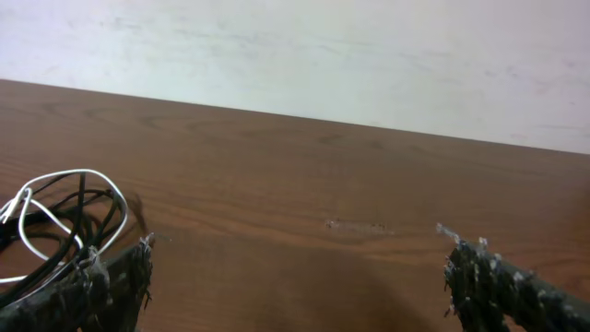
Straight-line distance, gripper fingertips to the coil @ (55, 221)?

~336mm

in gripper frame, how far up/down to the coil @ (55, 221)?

down by 116mm

